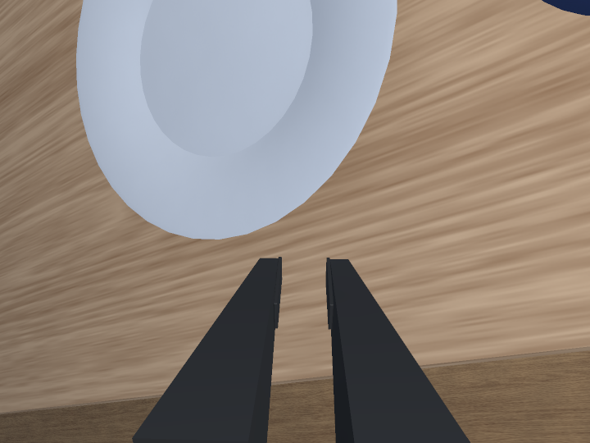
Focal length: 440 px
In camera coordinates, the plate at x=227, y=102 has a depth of 224 millimetres.
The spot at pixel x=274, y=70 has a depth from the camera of 210 millimetres.
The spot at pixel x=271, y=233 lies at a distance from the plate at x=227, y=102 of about 70 millimetres.
